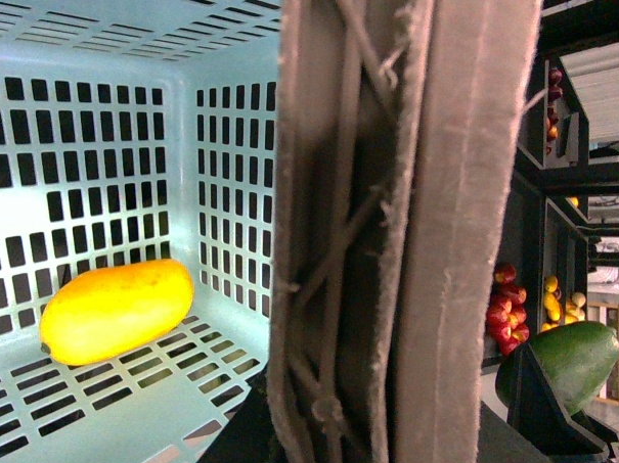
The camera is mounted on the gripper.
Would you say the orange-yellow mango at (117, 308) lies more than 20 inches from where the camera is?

no

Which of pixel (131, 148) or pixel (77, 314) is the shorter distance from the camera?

pixel (77, 314)

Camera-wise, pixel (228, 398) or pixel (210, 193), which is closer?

pixel (228, 398)

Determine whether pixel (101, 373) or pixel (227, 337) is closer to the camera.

pixel (101, 373)

